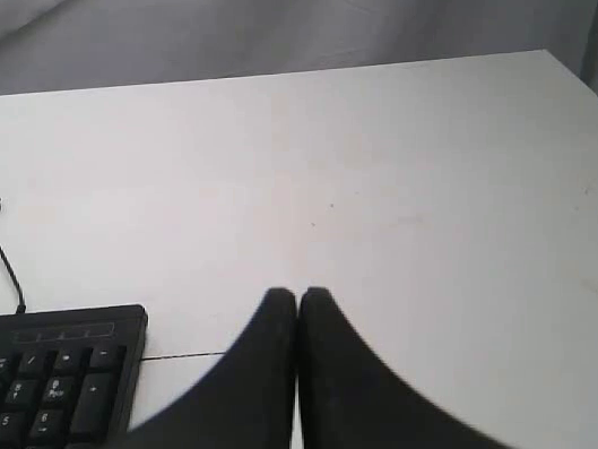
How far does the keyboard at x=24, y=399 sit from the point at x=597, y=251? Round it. approximately 36 centimeters
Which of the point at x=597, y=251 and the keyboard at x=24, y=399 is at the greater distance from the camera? the point at x=597, y=251
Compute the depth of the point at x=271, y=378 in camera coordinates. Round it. approximately 8 centimeters
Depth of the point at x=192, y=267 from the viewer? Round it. approximately 40 centimeters
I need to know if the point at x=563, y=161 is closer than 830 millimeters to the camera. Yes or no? yes
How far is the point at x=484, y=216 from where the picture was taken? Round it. approximately 42 centimeters
